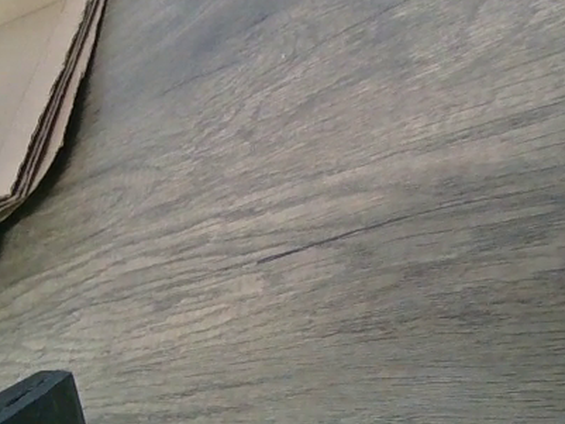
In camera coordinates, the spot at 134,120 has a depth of 0.384 metres.
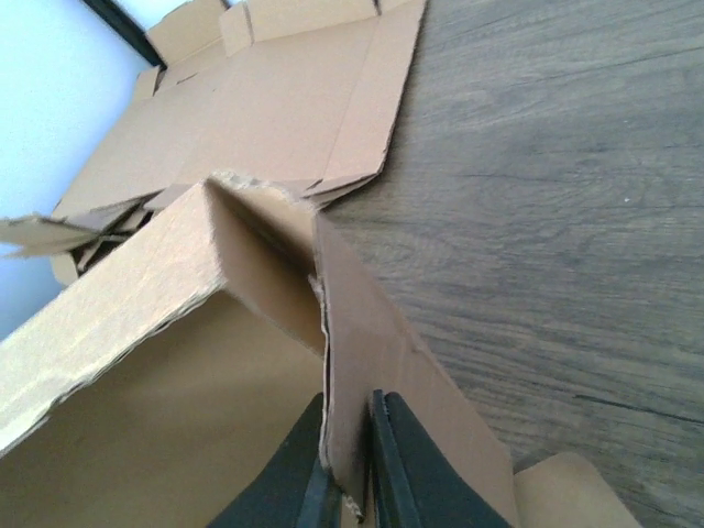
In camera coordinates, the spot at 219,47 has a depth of 0.631 metres.
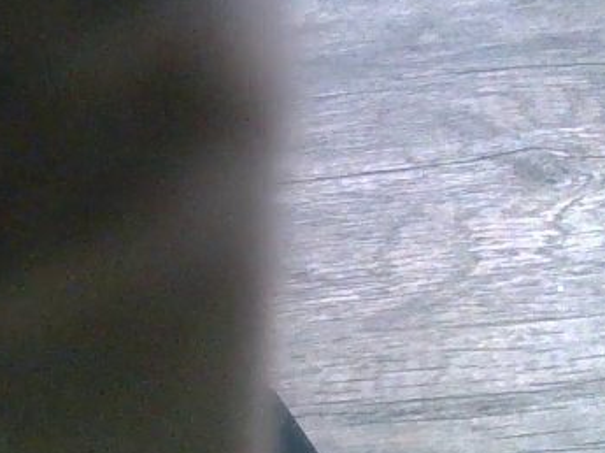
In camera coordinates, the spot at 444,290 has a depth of 0.219 metres.
